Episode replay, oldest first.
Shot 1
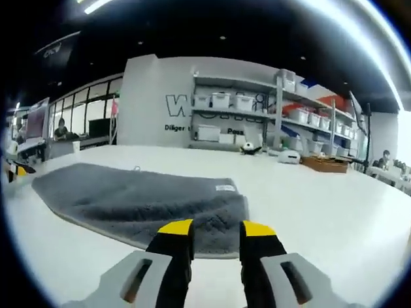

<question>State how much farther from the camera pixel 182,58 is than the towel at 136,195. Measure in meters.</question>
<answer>Pixel 182,58 is farther by 2.181 m.</answer>
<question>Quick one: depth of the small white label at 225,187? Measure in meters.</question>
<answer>It's about 0.375 m away.</answer>
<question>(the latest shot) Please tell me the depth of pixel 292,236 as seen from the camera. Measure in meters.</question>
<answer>Around 0.172 m.</answer>
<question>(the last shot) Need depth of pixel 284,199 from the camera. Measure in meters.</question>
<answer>0.312 m, roughly.</answer>
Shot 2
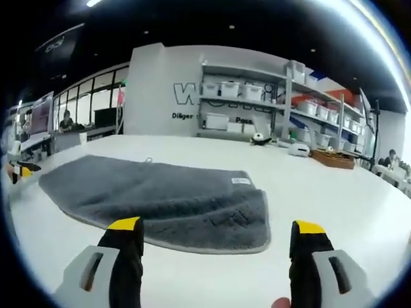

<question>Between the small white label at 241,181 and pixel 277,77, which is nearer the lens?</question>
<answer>Going with the small white label at 241,181.</answer>
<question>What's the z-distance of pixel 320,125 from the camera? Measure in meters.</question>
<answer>I'd estimate 2.481 m.</answer>
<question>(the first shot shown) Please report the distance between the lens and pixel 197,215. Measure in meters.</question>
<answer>Looks like 0.218 m.</answer>
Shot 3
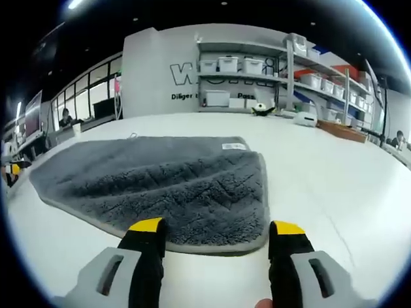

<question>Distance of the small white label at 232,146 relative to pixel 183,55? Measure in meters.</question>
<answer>I get 2.724 m.</answer>
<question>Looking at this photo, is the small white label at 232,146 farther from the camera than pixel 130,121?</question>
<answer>No</answer>
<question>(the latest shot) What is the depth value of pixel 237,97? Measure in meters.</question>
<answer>Close to 2.439 m.</answer>
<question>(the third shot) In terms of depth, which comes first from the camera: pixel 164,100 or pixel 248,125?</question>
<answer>Pixel 248,125 is closest.</answer>
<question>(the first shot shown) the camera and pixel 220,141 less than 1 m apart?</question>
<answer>No</answer>
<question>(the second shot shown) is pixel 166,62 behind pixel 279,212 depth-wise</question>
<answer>Yes</answer>
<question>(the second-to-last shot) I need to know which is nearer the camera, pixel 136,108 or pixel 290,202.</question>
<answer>The nearer one is pixel 290,202.</answer>
